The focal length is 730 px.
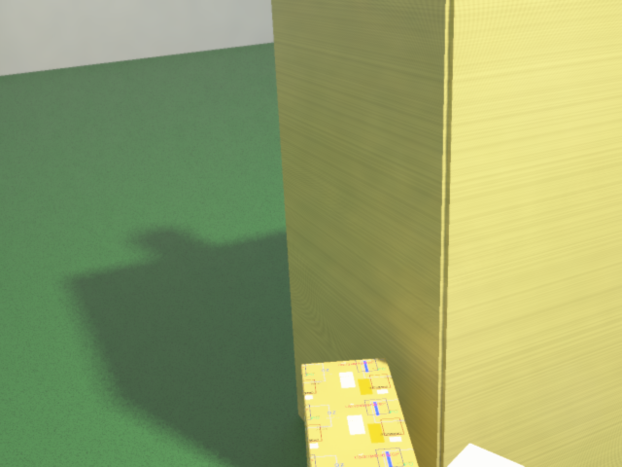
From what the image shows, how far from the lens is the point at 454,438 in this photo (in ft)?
1.826

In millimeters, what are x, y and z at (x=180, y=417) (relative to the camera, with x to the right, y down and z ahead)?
(-152, 214, 845)

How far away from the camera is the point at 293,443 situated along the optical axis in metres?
0.792

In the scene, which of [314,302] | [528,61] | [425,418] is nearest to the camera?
[528,61]

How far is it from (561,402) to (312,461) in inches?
9.75

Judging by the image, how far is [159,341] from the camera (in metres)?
1.012

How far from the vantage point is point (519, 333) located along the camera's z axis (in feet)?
1.807

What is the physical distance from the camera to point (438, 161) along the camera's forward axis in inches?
18.75

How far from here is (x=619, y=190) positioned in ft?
1.801

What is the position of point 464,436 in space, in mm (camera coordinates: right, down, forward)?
(118, 156, 561)

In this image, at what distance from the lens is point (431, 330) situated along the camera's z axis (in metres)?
0.529

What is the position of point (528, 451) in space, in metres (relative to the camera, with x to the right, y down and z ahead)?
(0.180, 0.181, 0.601)

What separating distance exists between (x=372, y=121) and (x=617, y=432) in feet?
1.187

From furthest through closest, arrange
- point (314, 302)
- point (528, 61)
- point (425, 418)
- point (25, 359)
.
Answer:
point (25, 359) → point (314, 302) → point (425, 418) → point (528, 61)

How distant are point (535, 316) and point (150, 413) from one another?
1.620 feet

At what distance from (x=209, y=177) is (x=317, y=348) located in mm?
1042

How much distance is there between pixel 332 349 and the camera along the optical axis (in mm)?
706

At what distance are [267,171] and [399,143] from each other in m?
1.244

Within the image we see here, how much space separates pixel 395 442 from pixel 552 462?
21.8cm

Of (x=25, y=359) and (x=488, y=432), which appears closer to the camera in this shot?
(x=488, y=432)

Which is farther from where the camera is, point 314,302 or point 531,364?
point 314,302

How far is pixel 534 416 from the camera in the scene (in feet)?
1.936
